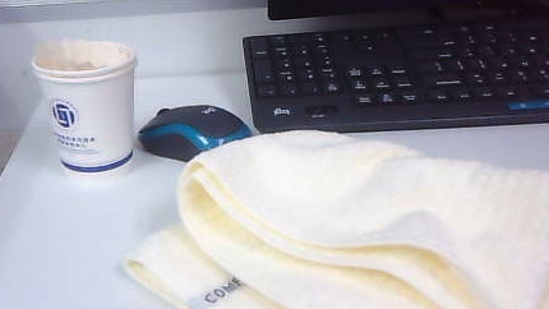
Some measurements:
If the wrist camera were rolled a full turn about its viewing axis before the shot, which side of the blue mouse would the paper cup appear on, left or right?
left

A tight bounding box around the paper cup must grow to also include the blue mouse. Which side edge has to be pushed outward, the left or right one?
right

